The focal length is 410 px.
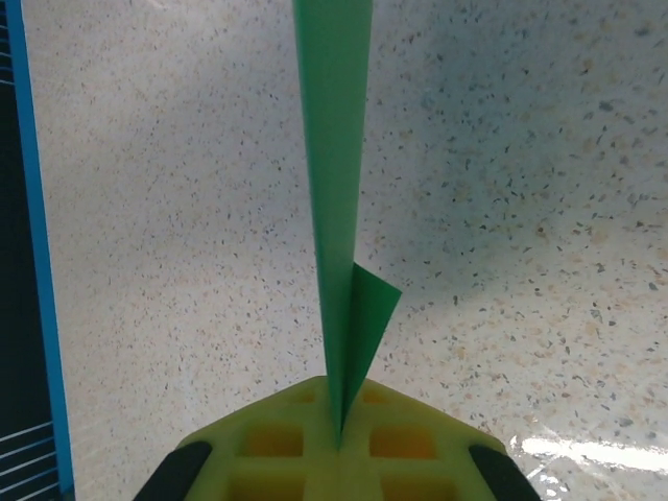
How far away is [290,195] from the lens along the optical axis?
243 mm

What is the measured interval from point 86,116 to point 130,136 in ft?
0.287

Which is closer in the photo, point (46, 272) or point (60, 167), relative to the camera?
point (60, 167)

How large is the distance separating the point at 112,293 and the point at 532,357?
355 millimetres

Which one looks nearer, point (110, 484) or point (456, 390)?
point (456, 390)

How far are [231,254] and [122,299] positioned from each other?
154mm

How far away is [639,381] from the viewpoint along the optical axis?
0.149 meters

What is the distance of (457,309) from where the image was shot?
0.616 ft

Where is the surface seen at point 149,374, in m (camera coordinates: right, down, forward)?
(-0.156, 0.105, 0.343)

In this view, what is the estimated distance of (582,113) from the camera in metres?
0.156

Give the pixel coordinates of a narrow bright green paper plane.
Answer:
[336,157]

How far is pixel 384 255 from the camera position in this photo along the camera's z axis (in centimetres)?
20.9

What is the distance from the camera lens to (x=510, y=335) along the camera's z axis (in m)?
0.175

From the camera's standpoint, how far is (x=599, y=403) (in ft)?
0.515

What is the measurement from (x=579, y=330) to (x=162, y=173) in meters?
0.298

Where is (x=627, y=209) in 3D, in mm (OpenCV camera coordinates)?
(109, -15, 149)

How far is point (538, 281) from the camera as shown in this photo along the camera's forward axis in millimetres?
168

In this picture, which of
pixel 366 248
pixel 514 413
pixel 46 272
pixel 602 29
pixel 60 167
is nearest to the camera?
pixel 602 29
